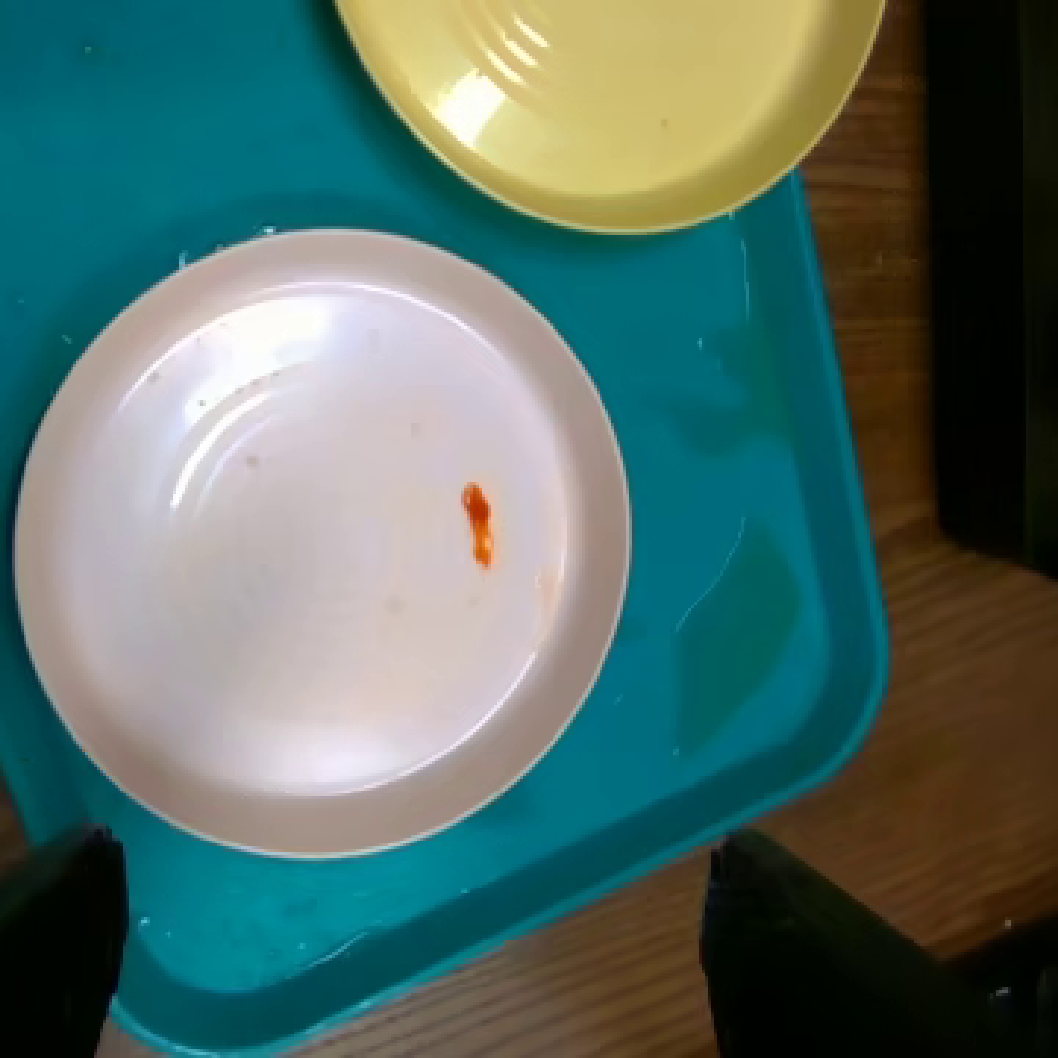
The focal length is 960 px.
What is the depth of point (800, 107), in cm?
31.1
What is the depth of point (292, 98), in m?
0.28
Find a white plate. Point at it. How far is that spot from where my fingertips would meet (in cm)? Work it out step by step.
Where the fingertips would meet: pixel (405, 870), depth ≈ 9.5 cm
White plate: pixel (315, 680), depth ≈ 29.8 cm
Ahead = object depth − fingertip depth = 29.8 − 9.5 = 20.3 cm
Right of the fingertips ≈ -3.0 cm
Down from the fingertips ≈ 1.2 cm
Distance = √(ahead² + right² + down²) = √(20.3² + (-3.0)² + 1.2²) = 20.6 cm
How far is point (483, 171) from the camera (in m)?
0.29
